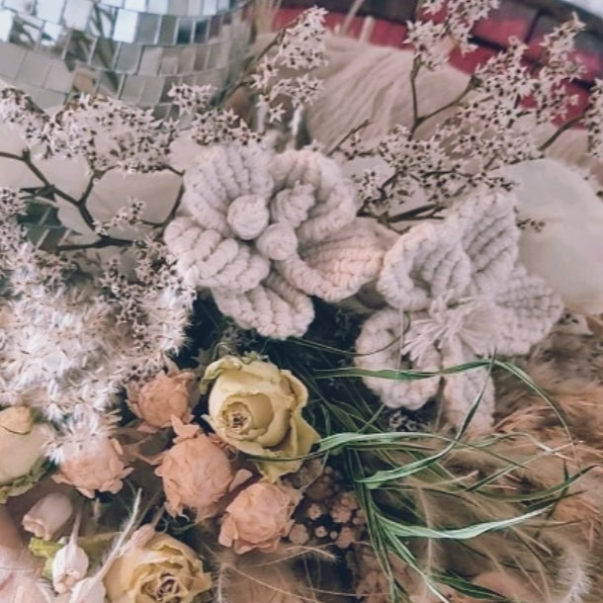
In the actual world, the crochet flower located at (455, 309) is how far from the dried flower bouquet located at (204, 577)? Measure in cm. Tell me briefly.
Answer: Roughly 11.8cm in a straight line.
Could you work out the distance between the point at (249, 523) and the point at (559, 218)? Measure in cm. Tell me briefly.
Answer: Somewhere around 16.5cm.
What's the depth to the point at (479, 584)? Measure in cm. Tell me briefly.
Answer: It's about 63.0cm away.
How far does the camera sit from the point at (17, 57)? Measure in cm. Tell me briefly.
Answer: Somewhere near 71.3cm.
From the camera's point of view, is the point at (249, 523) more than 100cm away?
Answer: No.
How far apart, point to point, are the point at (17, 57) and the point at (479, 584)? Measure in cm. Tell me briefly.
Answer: Somewhere around 24.7cm.
